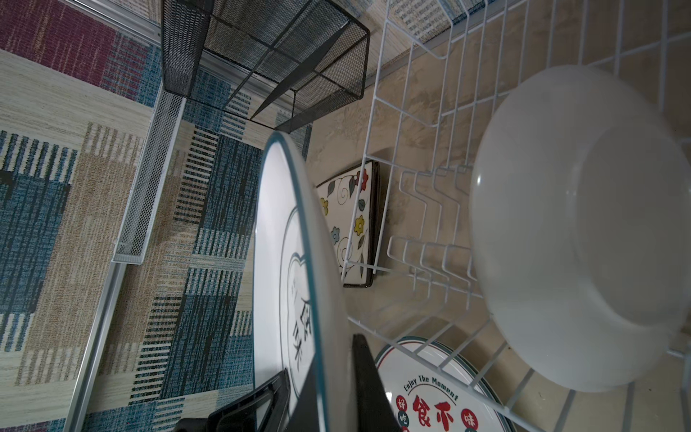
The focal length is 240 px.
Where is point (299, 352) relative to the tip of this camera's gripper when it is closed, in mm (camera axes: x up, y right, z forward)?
(-40, -28, 74)

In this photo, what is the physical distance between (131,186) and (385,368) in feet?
2.104

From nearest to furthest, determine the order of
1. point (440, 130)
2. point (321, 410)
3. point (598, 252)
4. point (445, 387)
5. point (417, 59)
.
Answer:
point (321, 410)
point (598, 252)
point (445, 387)
point (440, 130)
point (417, 59)

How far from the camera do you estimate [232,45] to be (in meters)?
0.585

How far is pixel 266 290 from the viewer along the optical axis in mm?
209

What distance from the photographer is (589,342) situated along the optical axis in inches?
5.16

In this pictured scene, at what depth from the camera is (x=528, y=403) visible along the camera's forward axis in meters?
0.242

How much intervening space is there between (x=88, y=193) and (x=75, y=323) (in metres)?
0.268

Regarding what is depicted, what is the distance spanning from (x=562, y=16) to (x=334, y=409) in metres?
0.427

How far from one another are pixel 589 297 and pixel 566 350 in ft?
0.099

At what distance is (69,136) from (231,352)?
2.082 ft

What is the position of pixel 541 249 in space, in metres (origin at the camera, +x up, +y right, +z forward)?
(-0.018, 0.104, 0.127)

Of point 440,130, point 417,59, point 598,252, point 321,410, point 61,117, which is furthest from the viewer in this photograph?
point 61,117

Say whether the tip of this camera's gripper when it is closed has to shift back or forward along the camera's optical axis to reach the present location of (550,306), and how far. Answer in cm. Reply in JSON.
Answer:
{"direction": "forward", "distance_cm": 3.4}

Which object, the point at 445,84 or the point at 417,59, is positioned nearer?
the point at 445,84

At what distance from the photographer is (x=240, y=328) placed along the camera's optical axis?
738mm

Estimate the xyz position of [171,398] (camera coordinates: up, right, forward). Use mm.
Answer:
(-458, -449, 639)

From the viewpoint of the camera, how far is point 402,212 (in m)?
0.413

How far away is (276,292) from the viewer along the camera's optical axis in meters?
0.195

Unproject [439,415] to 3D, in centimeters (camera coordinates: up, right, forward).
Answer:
(-22.7, 11.8, 29.1)

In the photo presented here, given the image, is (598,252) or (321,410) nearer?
(321,410)

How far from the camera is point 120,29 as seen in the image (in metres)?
0.562

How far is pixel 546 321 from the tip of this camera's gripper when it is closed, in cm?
11.6

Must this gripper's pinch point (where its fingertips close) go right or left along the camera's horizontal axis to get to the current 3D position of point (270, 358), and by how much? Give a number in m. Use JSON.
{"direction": "left", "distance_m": 0.062}

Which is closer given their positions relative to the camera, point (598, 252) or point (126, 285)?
point (598, 252)

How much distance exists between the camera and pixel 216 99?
681mm

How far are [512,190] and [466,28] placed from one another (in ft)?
1.188
